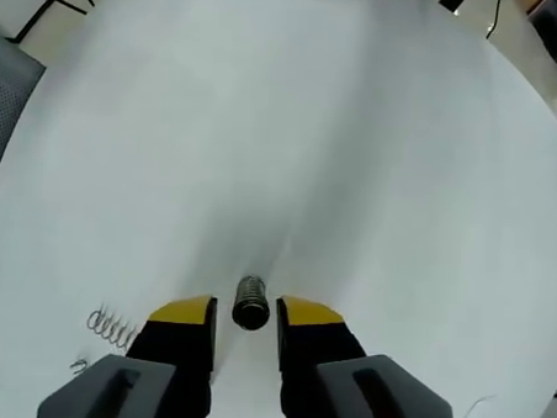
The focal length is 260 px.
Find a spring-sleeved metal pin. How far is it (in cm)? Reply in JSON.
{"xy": [250, 303], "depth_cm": 10.0}
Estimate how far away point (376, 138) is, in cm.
16.9
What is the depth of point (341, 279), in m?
0.153
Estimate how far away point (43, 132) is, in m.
0.176
